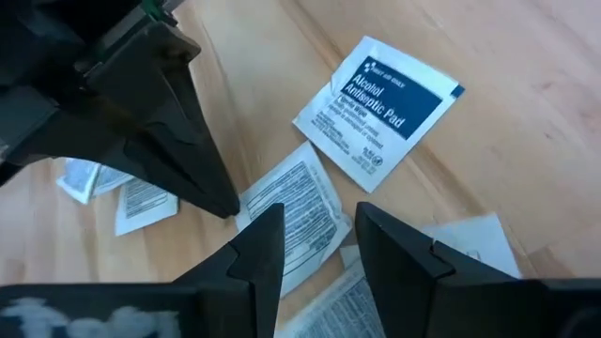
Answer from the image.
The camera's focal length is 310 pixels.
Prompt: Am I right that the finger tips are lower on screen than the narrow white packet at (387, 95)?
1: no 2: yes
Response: 2: yes

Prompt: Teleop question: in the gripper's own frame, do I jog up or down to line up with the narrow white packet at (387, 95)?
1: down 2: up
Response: 2: up

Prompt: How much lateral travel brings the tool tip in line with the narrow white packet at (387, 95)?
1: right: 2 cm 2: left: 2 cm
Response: 1: right: 2 cm

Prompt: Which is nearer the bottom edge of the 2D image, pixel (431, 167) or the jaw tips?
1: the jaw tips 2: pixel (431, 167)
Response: 1: the jaw tips

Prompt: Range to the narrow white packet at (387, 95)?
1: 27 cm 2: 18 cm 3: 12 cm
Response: 3: 12 cm

